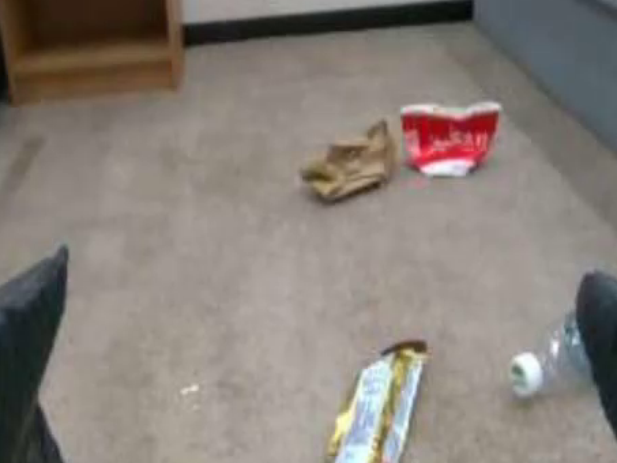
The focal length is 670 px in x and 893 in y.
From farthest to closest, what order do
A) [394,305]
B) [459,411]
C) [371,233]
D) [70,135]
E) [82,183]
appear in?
[70,135], [82,183], [371,233], [394,305], [459,411]

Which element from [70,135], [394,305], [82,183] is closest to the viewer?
[394,305]

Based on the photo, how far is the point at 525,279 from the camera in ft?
2.993

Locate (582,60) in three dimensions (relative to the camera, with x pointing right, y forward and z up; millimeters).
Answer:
(517, 1308, 240)

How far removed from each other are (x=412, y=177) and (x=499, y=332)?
0.387 meters

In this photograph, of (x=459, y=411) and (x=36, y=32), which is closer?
(x=459, y=411)

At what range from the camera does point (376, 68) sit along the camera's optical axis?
5.488 ft

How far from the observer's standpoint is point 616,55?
1178 mm

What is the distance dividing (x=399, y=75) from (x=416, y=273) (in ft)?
2.458

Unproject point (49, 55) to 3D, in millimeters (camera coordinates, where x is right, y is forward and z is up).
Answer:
(-632, 1611, 321)

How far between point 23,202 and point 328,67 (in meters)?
0.816

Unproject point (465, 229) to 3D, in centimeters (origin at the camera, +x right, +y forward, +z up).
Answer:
(23.5, 102.3, 0.0)

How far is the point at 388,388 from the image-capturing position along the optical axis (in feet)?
2.336

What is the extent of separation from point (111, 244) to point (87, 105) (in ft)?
1.960

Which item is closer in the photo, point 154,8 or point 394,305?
point 394,305

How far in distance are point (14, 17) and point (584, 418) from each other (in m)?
1.409

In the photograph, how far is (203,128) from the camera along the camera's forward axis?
138.3 centimetres

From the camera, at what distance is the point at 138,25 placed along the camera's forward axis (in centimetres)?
175.2

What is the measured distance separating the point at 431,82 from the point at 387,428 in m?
1.004

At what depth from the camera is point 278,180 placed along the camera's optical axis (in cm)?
118.1

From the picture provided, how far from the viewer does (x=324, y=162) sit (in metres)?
1.087

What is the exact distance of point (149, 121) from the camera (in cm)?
143.8
